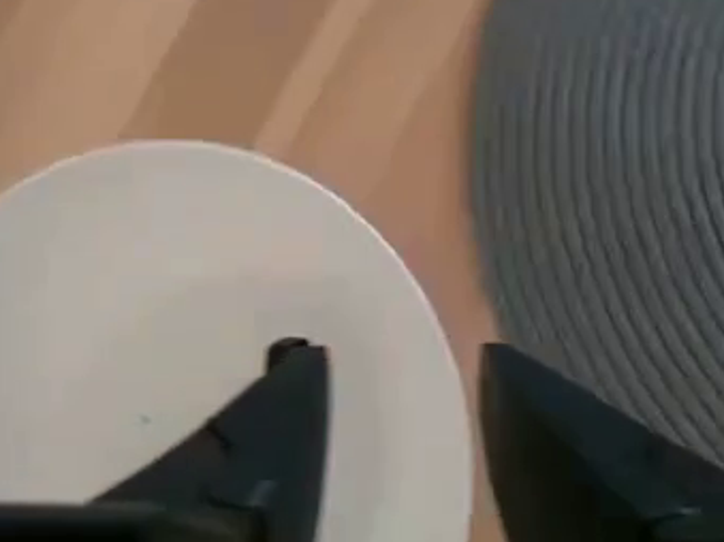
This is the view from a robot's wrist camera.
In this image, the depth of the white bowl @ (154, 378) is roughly 19.8 centimetres.
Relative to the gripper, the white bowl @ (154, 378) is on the left.
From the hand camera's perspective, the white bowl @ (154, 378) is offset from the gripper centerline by 4.5 centimetres down.
